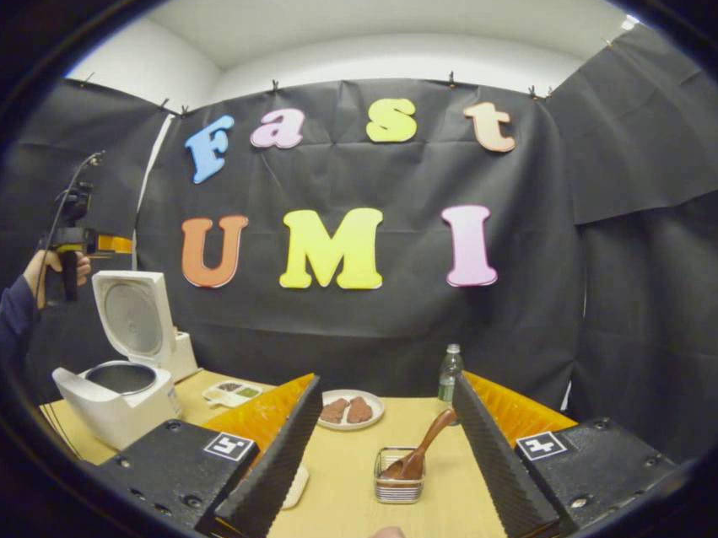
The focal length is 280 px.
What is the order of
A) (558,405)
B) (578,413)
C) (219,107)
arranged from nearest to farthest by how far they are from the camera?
(578,413), (558,405), (219,107)

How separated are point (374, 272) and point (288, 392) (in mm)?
782

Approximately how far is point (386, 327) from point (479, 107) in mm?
1132

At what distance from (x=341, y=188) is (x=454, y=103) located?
0.695m

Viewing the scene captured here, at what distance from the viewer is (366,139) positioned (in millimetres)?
972

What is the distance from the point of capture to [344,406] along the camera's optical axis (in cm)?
64.6

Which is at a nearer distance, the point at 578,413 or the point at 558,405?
the point at 578,413

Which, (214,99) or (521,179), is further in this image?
(214,99)

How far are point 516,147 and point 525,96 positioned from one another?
18.20 inches

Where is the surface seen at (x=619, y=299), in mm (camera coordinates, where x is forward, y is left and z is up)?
(547, -807, -107)

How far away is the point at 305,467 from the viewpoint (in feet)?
1.262

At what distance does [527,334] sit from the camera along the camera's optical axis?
782 millimetres

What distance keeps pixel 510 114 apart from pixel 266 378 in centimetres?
160.7

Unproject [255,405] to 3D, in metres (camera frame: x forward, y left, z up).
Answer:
(0.108, 0.051, -0.073)

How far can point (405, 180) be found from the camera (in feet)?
3.071

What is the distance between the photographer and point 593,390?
1.869ft

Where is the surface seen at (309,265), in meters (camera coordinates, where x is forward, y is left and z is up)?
(0.935, 0.174, 0.015)

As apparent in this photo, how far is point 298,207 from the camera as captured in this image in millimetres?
961

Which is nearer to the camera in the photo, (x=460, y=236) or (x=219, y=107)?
(x=460, y=236)

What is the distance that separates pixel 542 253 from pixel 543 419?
0.926 meters

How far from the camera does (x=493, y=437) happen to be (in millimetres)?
73

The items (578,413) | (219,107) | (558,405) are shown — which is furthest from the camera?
(219,107)

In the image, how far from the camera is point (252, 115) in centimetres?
101.2
